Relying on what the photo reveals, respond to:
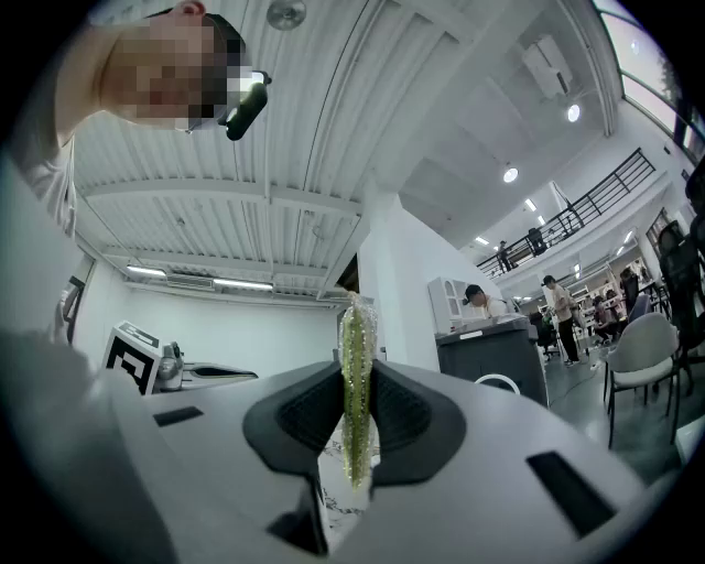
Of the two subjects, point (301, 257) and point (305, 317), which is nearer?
point (301, 257)

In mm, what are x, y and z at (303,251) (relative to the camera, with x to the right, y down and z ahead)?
(-898, -468, 2750)

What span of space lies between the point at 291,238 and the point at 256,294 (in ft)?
7.592

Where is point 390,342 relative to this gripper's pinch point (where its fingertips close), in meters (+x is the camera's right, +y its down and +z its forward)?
(0.221, 0.340, 0.888)

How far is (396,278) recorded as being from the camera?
1026 millimetres

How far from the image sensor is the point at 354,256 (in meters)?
2.681

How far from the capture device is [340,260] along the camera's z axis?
2603mm

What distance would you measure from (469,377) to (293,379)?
1.079 meters

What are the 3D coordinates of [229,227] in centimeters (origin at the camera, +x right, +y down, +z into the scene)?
(-183.7, -75.1, 203.0)

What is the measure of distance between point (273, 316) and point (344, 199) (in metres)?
3.419

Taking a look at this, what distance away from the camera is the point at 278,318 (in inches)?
154.92

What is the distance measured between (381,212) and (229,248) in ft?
8.726

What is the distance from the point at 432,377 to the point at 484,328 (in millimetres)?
910

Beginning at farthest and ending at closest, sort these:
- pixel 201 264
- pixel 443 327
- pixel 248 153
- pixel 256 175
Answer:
pixel 201 264
pixel 443 327
pixel 256 175
pixel 248 153

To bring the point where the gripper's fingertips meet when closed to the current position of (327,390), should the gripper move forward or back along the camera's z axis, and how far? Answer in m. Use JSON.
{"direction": "back", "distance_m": 0.027}

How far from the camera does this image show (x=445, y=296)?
212.9cm

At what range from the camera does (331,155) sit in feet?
4.414

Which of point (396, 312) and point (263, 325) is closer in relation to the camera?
point (396, 312)

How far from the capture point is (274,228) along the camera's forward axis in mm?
2171

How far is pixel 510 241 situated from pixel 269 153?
7076 millimetres

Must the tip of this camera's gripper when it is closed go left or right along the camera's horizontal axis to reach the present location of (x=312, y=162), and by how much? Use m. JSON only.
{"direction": "left", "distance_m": 0.410}

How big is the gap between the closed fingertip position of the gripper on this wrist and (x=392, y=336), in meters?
0.951

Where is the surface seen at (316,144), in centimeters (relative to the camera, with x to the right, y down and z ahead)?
(-34.8, -118.4, 121.8)

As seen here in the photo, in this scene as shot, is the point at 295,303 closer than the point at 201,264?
No

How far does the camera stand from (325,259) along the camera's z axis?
2.979 metres

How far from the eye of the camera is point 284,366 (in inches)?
138.42

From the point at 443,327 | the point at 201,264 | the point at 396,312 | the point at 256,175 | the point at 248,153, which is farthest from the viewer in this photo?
the point at 201,264
